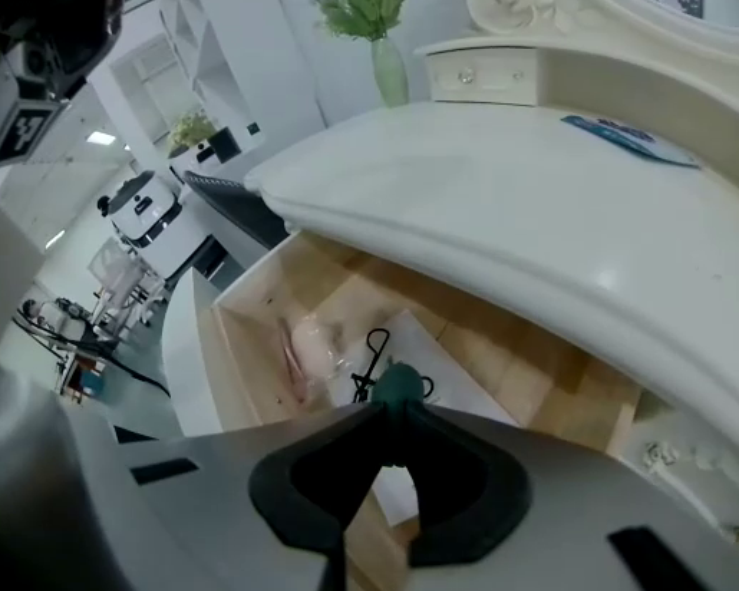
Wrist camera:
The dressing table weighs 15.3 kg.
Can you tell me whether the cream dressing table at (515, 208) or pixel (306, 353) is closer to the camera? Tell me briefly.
That's the cream dressing table at (515, 208).
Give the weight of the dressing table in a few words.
15.3 kg
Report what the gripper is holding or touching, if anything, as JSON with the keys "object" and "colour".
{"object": "thin looped item, possibly scissors or glasses", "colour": "black"}
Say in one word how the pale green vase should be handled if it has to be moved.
Gently
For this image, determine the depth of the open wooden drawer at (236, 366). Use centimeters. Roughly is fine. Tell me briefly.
It's 15 cm away.
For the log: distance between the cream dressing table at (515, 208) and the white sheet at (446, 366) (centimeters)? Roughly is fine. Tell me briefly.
Looks like 14 cm.
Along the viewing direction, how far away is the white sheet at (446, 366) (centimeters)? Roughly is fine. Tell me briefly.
Somewhere near 17 cm.
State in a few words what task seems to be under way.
Picking up or placing an item in a drawer
